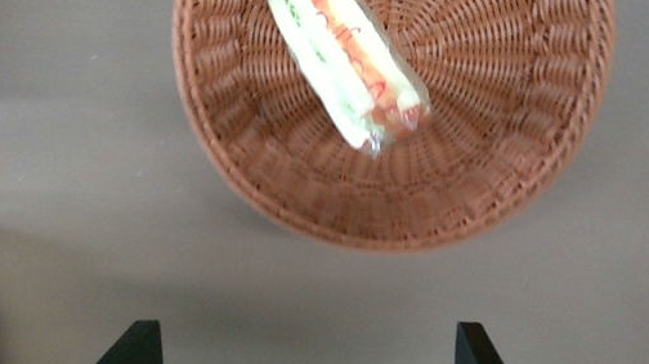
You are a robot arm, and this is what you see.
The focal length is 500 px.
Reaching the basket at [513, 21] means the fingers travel 132 mm to the right, 125 mm up and 221 mm forward.
